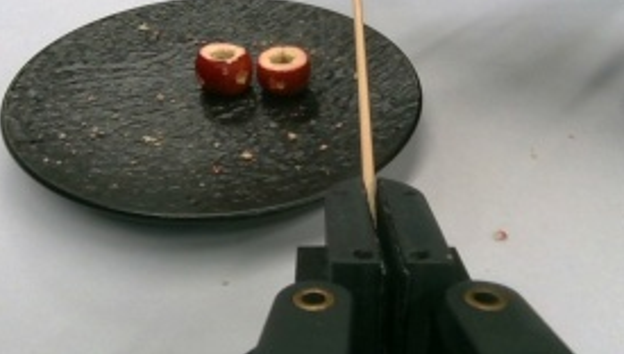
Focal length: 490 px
nearest to cam (pixel (298,287)|pixel (94,150)): pixel (298,287)
nearest to cam (pixel (1,282)|pixel (73,155)): pixel (1,282)
nearest to cam (pixel (166,123)|pixel (157,280)): pixel (157,280)
lens-to-pixel (119,196) distance: 7.7 inches
